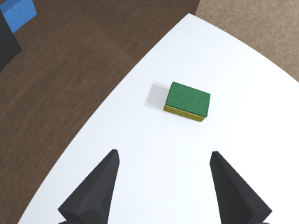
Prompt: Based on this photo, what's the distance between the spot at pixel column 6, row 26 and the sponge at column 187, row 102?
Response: 1.921 metres

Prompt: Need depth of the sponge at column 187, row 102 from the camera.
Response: 0.321 metres

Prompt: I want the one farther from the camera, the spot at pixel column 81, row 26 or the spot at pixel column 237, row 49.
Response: the spot at pixel column 81, row 26

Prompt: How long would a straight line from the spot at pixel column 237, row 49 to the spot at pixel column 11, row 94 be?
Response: 1.834 metres

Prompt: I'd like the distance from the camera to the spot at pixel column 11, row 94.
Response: 1.204 metres

